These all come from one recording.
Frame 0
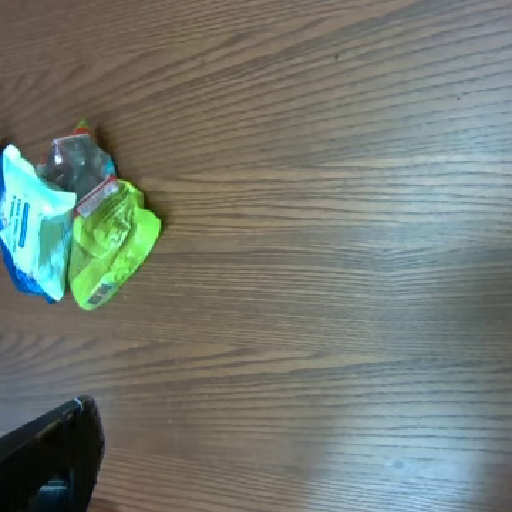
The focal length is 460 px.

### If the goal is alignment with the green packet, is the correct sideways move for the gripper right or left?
Left

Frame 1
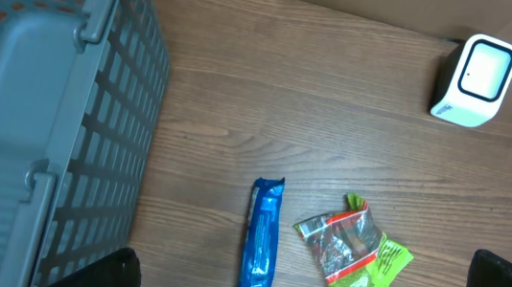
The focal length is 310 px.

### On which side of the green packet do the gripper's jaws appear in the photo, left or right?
Left

